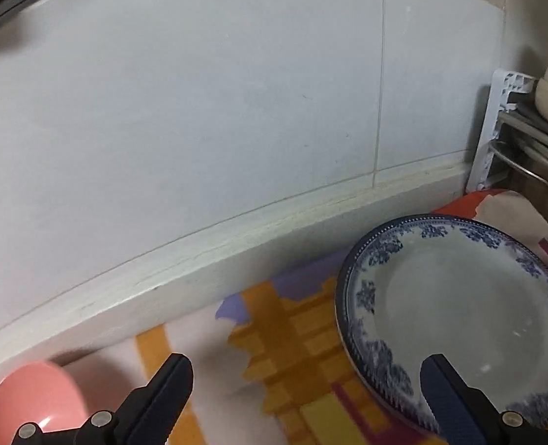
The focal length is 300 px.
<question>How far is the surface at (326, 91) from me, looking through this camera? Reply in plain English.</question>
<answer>Depth: 18.5 cm.</answer>
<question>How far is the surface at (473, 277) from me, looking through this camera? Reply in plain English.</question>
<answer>Depth: 21.0 cm.</answer>
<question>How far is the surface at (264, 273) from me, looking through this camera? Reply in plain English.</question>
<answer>Depth: 22.1 cm.</answer>
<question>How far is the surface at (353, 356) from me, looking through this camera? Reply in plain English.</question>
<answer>Depth: 15.8 cm.</answer>
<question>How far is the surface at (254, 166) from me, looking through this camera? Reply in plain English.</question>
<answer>Depth: 19.5 cm.</answer>
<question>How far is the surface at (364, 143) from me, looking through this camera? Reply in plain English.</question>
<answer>Depth: 22.3 cm.</answer>
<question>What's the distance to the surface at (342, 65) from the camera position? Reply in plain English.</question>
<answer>That's 17.7 cm.</answer>
